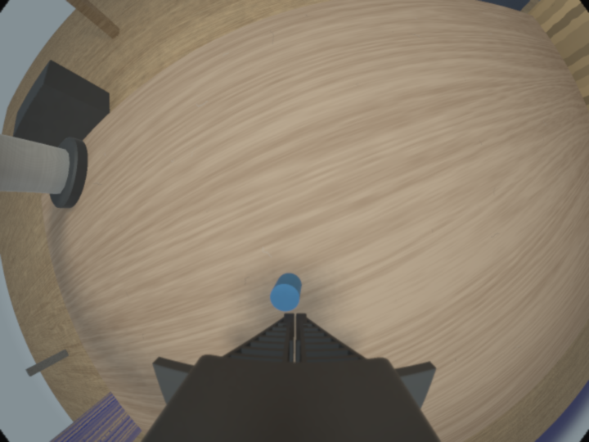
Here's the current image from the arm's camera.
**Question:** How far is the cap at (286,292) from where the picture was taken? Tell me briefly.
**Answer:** Somewhere near 0.133m.

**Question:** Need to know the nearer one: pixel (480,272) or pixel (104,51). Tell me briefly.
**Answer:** The nearer one is pixel (480,272).

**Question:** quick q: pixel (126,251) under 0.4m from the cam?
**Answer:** Yes

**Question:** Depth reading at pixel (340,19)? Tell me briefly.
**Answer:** Roughly 0.154m.

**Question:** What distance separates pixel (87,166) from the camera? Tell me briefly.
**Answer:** The camera is 0.179m from pixel (87,166).

